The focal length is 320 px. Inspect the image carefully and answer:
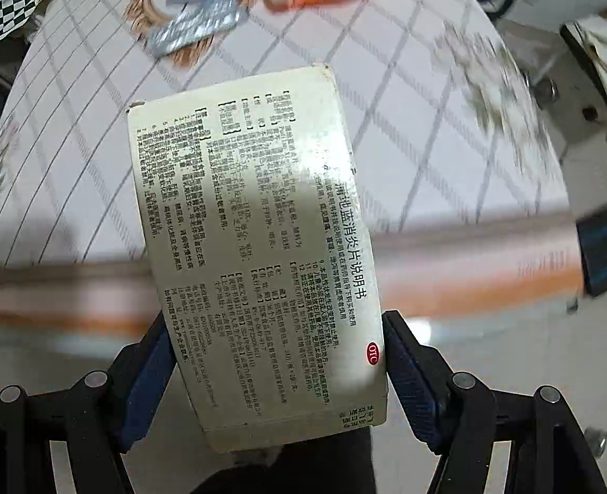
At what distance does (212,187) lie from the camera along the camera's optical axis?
0.101m

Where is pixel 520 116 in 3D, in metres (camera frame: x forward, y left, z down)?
(0.256, -0.228, -0.129)

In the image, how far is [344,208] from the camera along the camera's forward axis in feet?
0.347

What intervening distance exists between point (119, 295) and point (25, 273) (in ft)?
0.457

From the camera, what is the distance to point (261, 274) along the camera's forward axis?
0.107 metres

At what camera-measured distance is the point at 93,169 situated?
26.9 centimetres

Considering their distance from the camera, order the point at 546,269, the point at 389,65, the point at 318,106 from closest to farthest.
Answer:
the point at 318,106, the point at 546,269, the point at 389,65

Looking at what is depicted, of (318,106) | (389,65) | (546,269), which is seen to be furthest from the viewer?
(389,65)

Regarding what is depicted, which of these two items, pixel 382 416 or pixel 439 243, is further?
pixel 439 243

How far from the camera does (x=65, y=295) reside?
24.3cm

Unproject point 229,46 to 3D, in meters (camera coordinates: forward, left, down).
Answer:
(0.285, 0.075, -0.211)

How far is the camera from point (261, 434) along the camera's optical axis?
0.362 feet

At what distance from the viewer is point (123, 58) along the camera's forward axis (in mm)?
296

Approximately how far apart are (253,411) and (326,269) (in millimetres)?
61

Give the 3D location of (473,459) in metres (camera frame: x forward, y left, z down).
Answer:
(0.052, -0.038, 0.046)

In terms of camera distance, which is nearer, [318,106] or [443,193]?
[318,106]

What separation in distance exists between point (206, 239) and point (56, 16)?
639 mm

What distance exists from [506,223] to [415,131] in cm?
11.3

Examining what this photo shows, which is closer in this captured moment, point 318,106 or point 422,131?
point 318,106

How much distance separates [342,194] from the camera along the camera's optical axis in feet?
0.346

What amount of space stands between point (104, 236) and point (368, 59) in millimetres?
303

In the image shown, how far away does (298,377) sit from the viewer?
0.369 feet

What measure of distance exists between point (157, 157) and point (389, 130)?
0.215m
